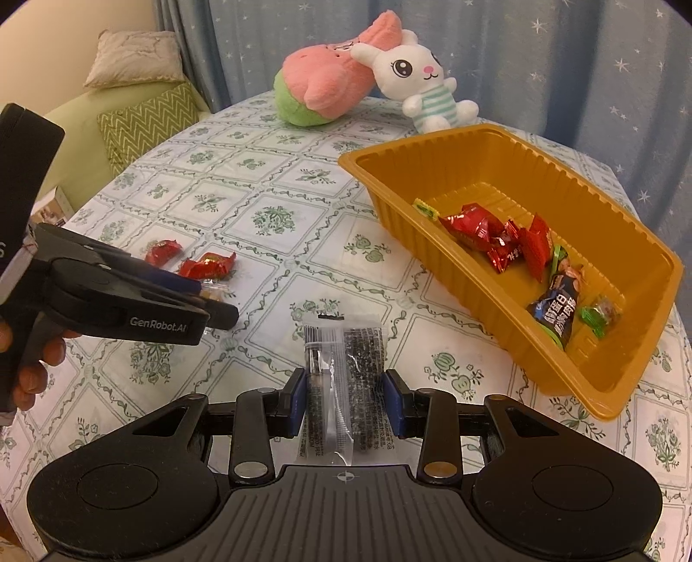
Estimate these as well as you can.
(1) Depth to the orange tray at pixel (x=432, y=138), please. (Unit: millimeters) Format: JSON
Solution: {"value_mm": 279}
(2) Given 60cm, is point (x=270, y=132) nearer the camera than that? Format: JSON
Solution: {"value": true}
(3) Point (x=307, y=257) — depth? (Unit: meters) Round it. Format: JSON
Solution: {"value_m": 0.27}
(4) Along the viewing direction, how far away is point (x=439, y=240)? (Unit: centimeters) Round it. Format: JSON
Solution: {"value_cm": 18}
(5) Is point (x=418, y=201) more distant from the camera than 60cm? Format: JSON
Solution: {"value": false}
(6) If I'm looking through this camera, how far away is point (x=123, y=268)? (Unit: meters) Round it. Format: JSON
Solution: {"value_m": 0.18}
